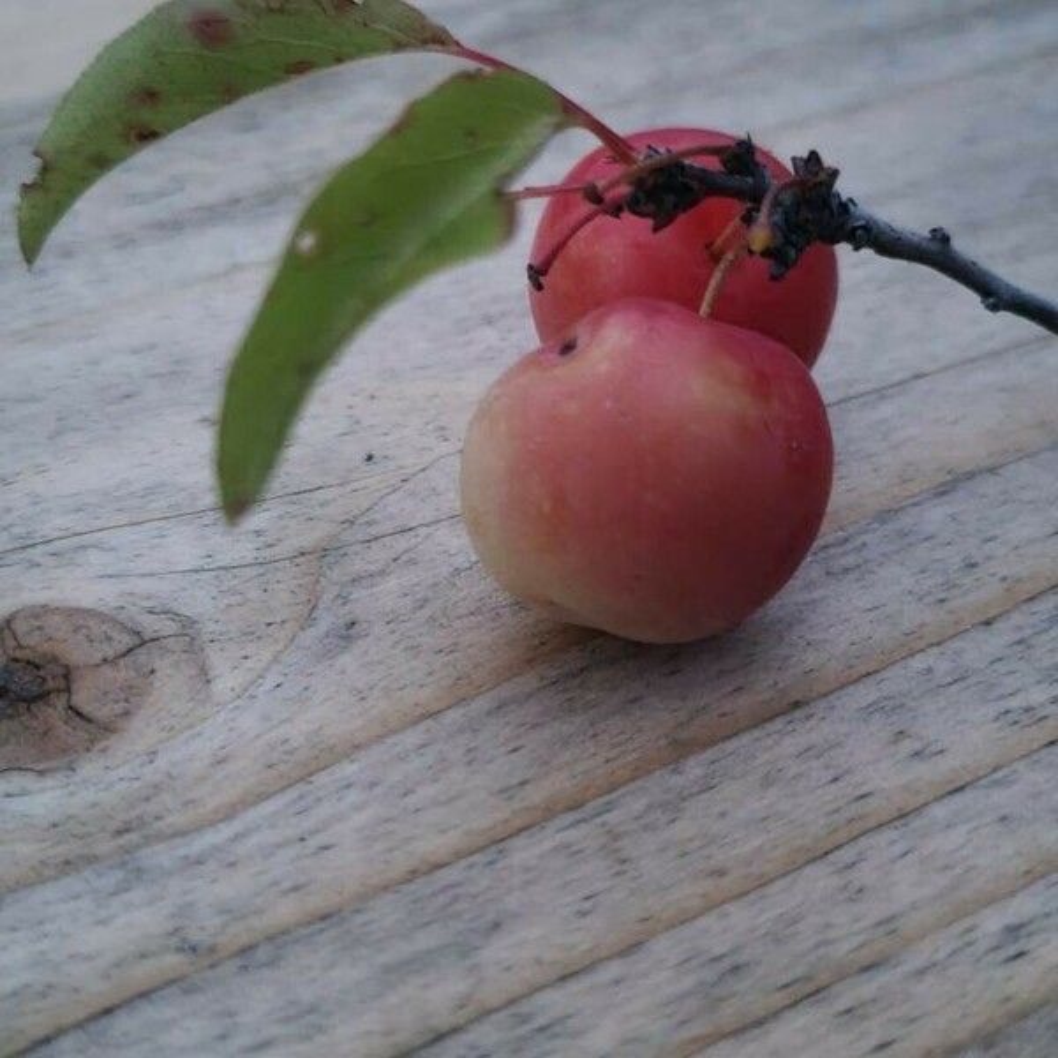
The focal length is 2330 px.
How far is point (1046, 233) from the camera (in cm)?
24.4
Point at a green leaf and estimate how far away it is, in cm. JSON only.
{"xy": [378, 251], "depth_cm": 15.6}
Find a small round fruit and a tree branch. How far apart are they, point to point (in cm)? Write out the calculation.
Small round fruit: at (649, 471), depth ≈ 17.4 cm
Tree branch: at (949, 265), depth ≈ 18.9 cm
Difference in the image plane ≈ 3.0 cm
Depth difference = 18.9 - 17.4 = 1.5 cm
Distance = sqrt(difference in the image plane^2 + depth difference^2) = sqrt(3.0^2 + 1.5^2) = 3.4 cm
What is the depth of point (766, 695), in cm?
18.6
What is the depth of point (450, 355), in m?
0.228
